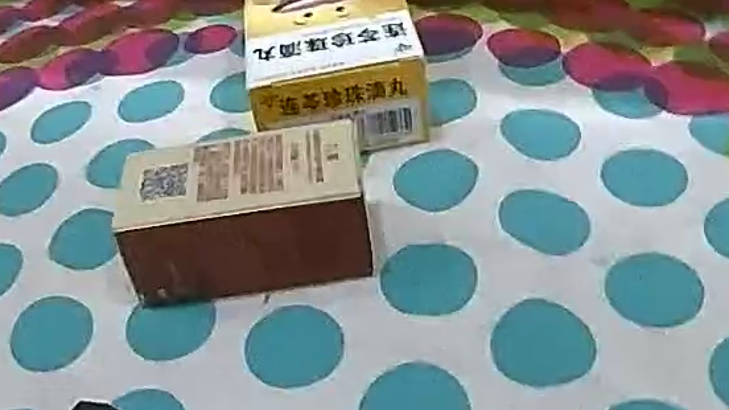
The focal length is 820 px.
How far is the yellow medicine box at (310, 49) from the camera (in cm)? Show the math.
Actual span ≈ 5.1 cm
Edges: (245, 55), (418, 40)
Apparent span = √((418 - 245)² + (55 - 40)²) = 174 px
Distance from the camera = focal length × actual span / apparent span = 820 × 5.1 / 174 = 24.0 cm
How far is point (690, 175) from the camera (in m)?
0.226
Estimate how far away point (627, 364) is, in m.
0.178
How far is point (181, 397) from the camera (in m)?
0.174
